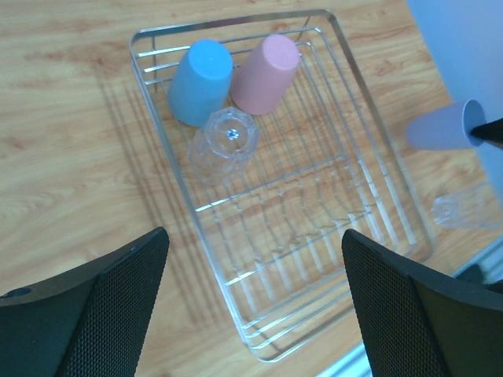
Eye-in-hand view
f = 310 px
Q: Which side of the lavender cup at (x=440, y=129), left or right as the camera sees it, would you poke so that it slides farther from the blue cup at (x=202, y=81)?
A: left
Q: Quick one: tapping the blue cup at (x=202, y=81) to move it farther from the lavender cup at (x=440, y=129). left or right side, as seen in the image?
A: right
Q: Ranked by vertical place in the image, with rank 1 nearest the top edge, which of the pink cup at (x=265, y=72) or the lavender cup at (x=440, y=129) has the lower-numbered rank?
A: the pink cup
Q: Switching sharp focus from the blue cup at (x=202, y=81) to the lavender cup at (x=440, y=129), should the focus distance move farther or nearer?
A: farther
